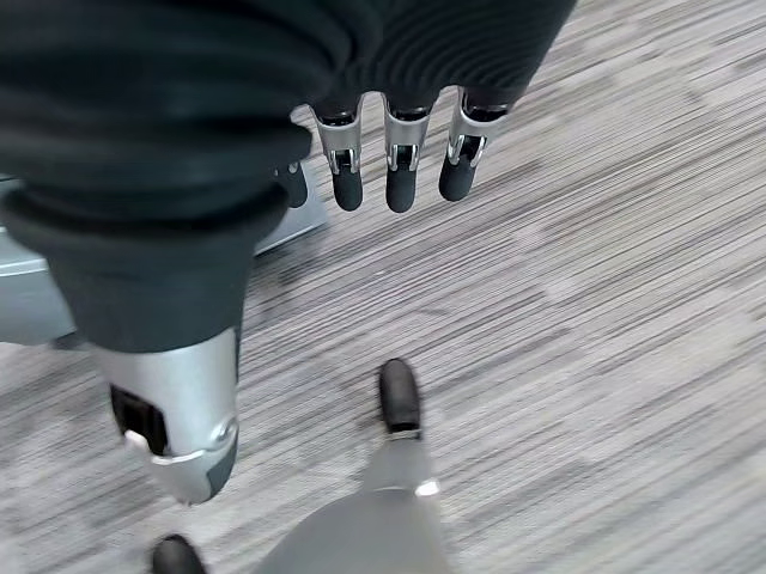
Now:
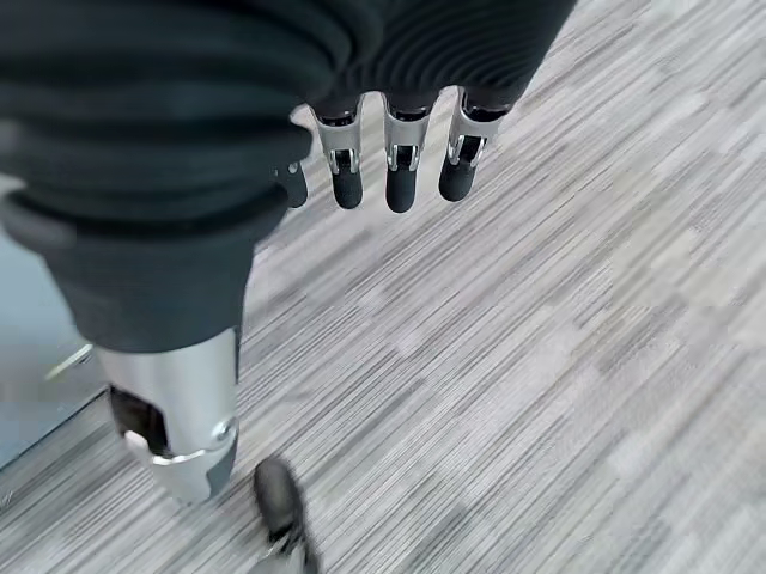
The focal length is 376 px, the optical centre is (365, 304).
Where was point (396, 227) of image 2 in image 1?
[574, 162]
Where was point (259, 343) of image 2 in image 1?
[404, 247]
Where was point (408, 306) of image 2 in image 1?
[569, 250]
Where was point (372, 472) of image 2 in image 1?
[495, 404]
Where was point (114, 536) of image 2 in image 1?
[243, 387]
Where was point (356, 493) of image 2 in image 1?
[474, 417]
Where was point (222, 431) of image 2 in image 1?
on the gripper
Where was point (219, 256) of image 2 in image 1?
on the gripper
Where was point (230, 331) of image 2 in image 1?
on the gripper
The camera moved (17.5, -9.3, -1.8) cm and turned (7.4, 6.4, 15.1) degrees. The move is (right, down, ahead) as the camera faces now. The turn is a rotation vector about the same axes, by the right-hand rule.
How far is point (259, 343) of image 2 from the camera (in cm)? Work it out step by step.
Same point in image 1: (404, 247)
Lens distortion: small
Without the rotation = (404, 247) rotated by (-7.4, -6.4, -15.1) degrees = (352, 293)
Shift in x = 352 - 259 = 93 px
Pixels from centre = 352 - 365 = -13 px
Depth = (focal length * move right - pixels from centre * move ahead) / shift = (376 * 17.5 - (-13) * (-1.8)) / 93 = (6580 - 23.4) / 93 = 6556.6 / 93 = 70.5 cm
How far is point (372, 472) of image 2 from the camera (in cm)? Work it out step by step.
Same point in image 1: (495, 404)
Lens distortion: small
Without the rotation = (495, 404) rotated by (-7.4, -6.4, -15.1) degrees = (481, 420)
Shift in x = 481 - 372 = 109 px
Pixels from centre = 481 - 365 = 116 px
Depth = (focal length * move right - pixels from centre * move ahead) / shift = (376 * 17.5 - 116 * (-1.8)) / 109 = (6580 - (-208.8)) / 109 = 6788.8 / 109 = 62.3 cm
